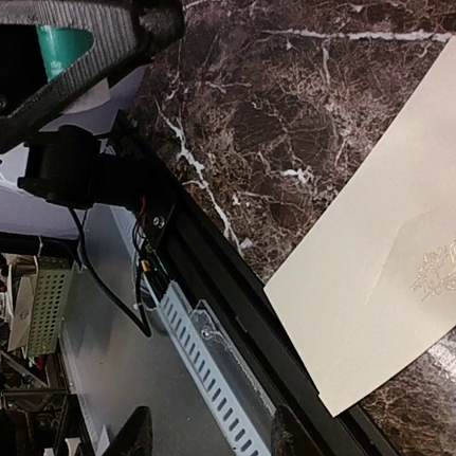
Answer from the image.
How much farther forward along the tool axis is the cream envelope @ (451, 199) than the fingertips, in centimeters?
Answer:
about 9.1 centimeters
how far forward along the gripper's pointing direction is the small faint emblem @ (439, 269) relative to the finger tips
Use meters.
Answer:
about 0.078 meters
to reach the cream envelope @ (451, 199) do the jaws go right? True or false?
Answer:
true
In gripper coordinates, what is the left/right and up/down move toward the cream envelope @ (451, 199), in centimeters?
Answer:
12.5 centimeters to the right and 3.6 centimeters up
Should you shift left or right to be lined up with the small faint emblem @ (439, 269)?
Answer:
right
